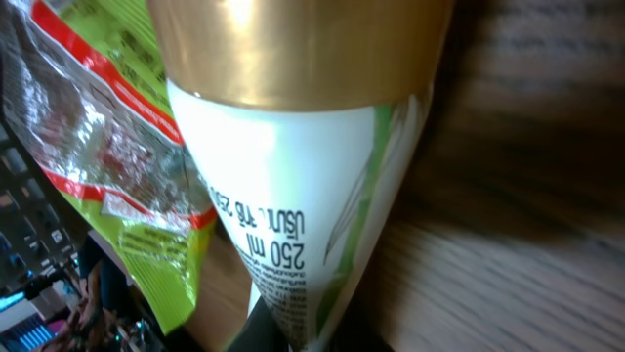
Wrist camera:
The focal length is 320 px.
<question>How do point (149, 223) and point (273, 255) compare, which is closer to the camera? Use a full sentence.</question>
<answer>Of point (273, 255) and point (149, 223), the one nearer the lens is point (273, 255).</answer>
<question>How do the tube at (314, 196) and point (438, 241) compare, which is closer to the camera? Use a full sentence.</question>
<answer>Of point (438, 241) and the tube at (314, 196), the one nearer the lens is the tube at (314, 196).</answer>
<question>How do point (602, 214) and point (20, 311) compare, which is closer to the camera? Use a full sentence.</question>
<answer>Of point (20, 311) and point (602, 214), the one nearer the lens is point (602, 214).</answer>
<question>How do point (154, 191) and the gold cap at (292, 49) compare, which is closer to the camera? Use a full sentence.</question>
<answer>Of the gold cap at (292, 49) and point (154, 191), the one nearer the lens is the gold cap at (292, 49).</answer>
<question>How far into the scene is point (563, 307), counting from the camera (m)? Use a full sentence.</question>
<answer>Point (563, 307) is at a depth of 0.080 m.</answer>
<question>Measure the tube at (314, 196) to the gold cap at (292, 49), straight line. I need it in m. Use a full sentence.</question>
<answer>The tube at (314, 196) and the gold cap at (292, 49) are 0.024 m apart.</answer>
